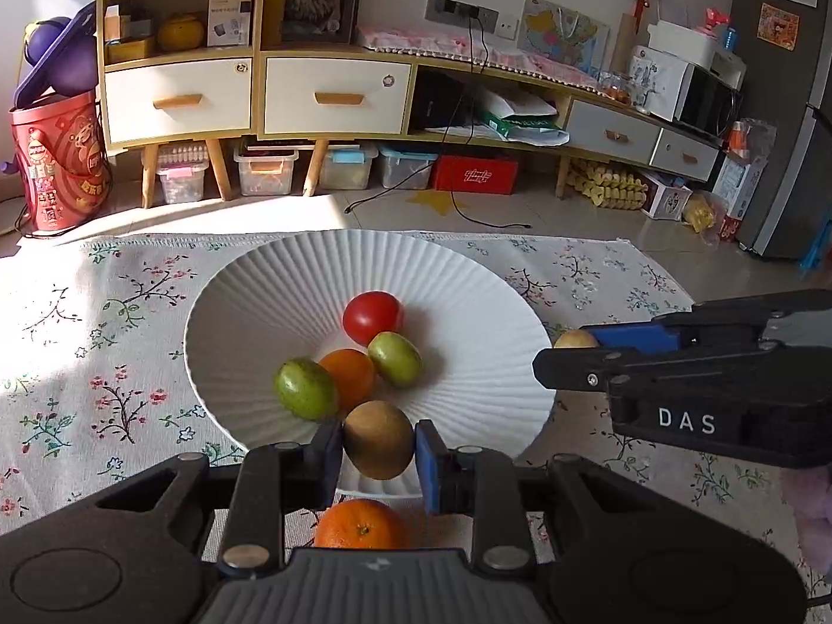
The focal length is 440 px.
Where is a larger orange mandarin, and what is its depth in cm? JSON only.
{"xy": [361, 524], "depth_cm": 16.6}
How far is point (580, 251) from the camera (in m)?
0.463
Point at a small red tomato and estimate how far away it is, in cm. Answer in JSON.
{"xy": [372, 316], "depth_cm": 26.8}
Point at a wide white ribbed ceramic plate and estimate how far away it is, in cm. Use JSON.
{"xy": [249, 301], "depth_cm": 26.5}
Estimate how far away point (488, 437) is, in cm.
21.0
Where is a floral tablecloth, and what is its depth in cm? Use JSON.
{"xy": [36, 372], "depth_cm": 22.5}
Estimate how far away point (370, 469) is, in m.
0.143
